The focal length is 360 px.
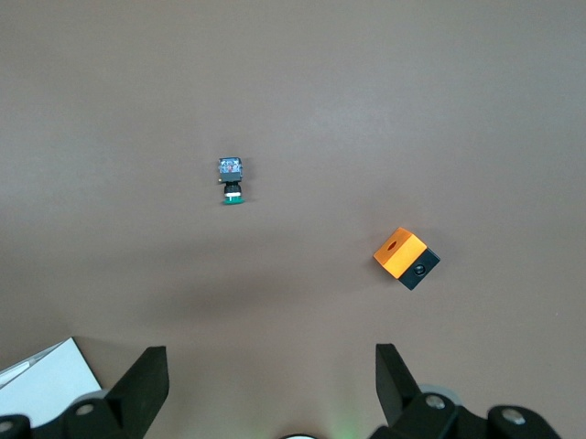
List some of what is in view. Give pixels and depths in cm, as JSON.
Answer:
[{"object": "cube", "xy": [405, 259], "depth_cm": 56.8}, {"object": "button", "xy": [231, 178], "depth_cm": 59.7}]

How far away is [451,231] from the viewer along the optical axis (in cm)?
63.5

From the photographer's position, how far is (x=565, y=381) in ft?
2.22

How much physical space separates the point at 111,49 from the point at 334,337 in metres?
0.64

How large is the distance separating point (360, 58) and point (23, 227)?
2.206 feet

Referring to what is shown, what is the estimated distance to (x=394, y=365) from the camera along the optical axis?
12.8cm

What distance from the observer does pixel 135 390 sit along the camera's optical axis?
11.9 cm

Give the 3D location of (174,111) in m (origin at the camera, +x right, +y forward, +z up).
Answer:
(-0.209, 0.610, 0.190)

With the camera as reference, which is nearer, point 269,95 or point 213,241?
point 269,95

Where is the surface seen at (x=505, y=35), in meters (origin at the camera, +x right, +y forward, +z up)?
(0.351, 0.584, 0.310)

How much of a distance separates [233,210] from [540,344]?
63.0cm

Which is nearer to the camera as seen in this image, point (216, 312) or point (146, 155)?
point (146, 155)

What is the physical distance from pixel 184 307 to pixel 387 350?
0.59 m

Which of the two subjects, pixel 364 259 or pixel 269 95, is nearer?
pixel 269 95

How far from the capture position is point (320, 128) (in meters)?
0.61

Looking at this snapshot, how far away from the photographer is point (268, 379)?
0.68 meters

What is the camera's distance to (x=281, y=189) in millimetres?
628

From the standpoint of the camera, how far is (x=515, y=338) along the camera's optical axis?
2.180 feet
